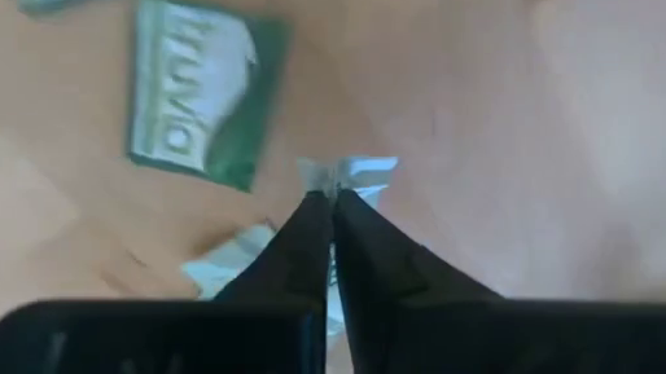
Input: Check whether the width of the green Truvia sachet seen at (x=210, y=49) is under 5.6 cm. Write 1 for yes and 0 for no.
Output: 1
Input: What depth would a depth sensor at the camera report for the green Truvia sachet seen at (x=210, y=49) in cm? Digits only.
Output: 11.0
